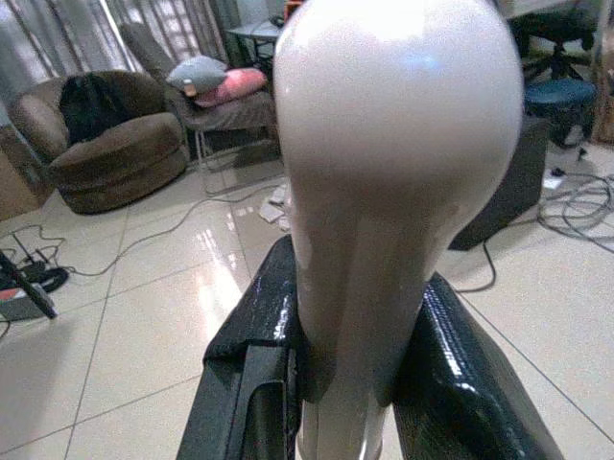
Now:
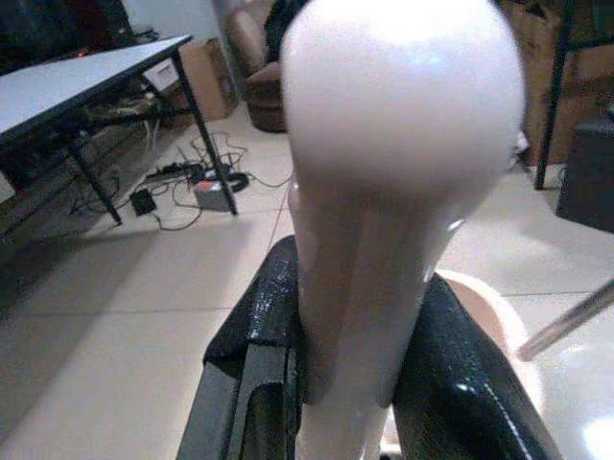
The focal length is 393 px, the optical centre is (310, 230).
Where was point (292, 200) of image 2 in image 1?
moved
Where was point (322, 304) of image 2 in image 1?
on the gripper
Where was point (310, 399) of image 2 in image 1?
on the gripper
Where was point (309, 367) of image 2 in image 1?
on the gripper
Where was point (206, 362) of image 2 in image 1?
on the gripper
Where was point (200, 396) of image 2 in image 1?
on the gripper
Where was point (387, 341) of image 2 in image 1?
on the gripper
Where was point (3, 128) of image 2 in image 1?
out of view
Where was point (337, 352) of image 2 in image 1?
on the gripper
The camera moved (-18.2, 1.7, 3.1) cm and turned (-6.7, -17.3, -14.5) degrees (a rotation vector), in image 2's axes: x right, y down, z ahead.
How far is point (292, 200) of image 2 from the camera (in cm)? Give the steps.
Match in image 1: it moved, so can't triangulate
Depth ~ 6.5 cm
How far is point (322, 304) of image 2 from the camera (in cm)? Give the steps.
Match in image 1: it moves with the camera, so can't triangulate
Depth ~ 5.9 cm
